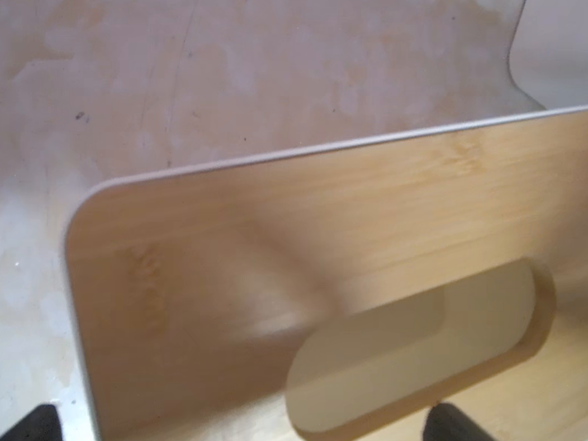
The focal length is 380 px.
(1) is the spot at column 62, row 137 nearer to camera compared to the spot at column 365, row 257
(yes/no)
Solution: no
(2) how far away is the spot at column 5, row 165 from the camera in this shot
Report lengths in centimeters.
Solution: 14.3 cm
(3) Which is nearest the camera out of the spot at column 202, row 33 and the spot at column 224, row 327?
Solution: the spot at column 224, row 327
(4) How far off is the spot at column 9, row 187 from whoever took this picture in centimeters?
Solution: 14.5 cm
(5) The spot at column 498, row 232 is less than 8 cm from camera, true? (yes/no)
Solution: no
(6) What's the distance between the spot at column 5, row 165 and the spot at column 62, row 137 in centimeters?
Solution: 2.5 cm
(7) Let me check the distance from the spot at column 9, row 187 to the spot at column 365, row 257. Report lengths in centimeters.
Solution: 14.7 cm
